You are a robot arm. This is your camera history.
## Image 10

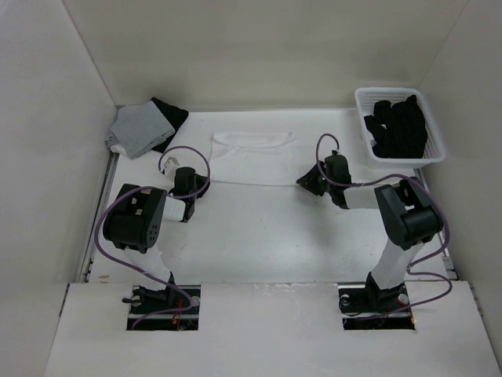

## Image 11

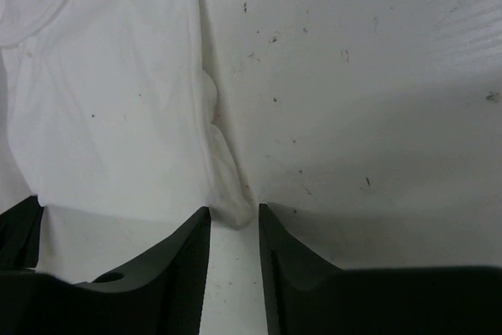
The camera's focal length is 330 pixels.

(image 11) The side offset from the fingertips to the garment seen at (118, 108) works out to 8 centimeters to the left.
